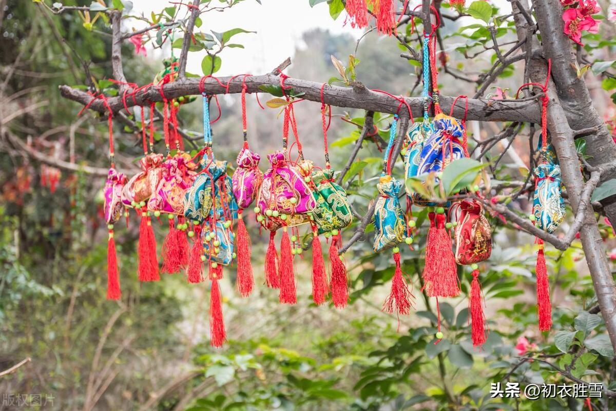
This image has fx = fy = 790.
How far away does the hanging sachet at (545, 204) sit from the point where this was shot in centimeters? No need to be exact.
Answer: I'd estimate 90 cm.
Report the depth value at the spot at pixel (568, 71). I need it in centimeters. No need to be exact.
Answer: I'd say 95 cm.
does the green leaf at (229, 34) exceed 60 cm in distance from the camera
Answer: yes
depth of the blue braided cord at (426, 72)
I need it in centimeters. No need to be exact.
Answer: The blue braided cord at (426, 72) sits about 93 cm away.
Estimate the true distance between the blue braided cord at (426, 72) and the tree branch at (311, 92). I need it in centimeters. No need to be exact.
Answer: Straight line: 14 cm.
